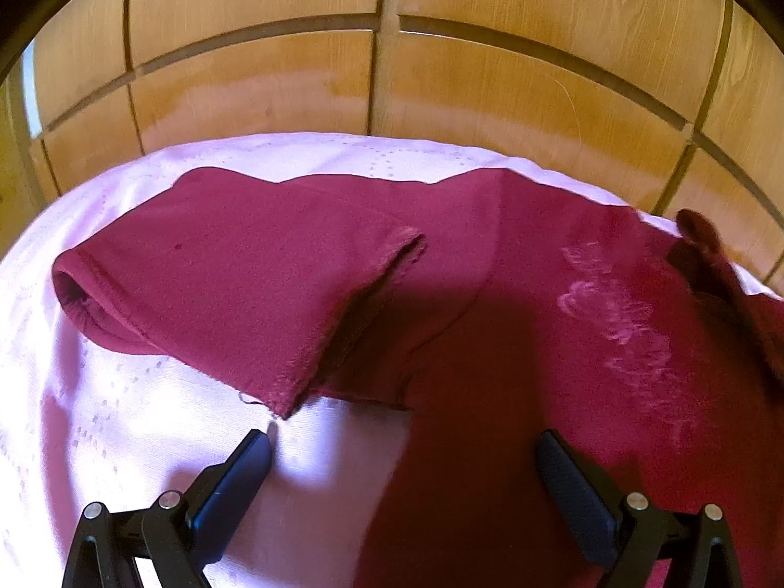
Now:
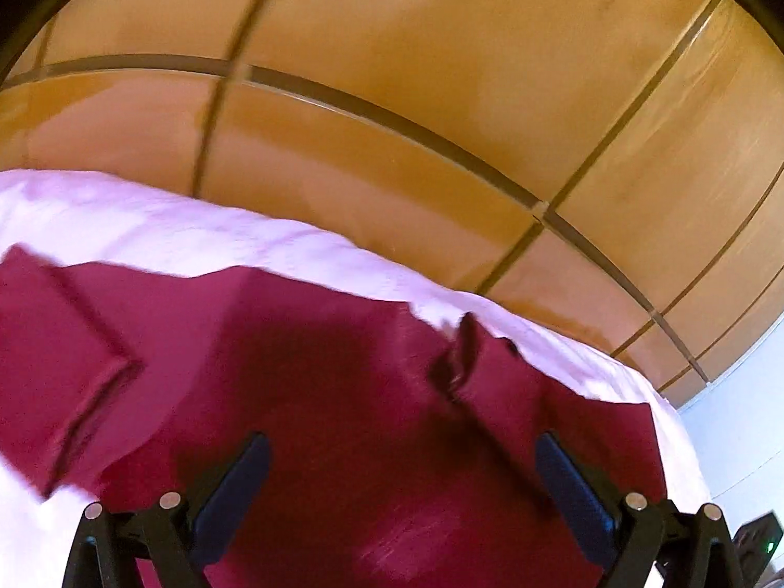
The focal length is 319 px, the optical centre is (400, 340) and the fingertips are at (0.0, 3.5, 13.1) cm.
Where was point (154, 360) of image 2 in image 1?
[434, 243]
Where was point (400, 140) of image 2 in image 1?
[567, 72]
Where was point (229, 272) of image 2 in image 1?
[476, 174]
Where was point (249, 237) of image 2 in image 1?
[465, 157]
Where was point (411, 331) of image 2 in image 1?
[644, 231]
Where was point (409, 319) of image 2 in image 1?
[638, 222]
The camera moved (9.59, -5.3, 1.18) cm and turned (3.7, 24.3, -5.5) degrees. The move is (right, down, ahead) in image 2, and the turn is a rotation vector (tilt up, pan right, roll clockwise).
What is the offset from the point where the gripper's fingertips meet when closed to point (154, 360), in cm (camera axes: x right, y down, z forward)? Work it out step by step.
Match in image 1: (434, 243)
Lens distortion: too large to triangulate
Estimated depth ≈ 14.1 cm
Right of the camera ≈ -14.1 cm
Down from the camera ≈ 1.1 cm
Offset = (right, down, depth) - fingertips = (-14.1, 1.1, 14.1) - (0.0, 3.5, 13.1) = (-14.1, -2.4, 1.0) cm
If I closed now, would that point be between the fingertips? no
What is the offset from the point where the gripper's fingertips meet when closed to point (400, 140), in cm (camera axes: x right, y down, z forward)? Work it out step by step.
Match in image 1: (567, 72)
Lens distortion: too large to triangulate
Estimated depth ≈ 25.9 cm
Right of the camera ≈ -0.1 cm
Down from the camera ≈ -18.9 cm
Offset = (right, down, depth) - fingertips = (-0.1, -18.9, 25.9) - (0.0, 3.5, 13.1) = (-0.1, -22.4, 12.8) cm
If I closed now, would that point be between the fingertips? no
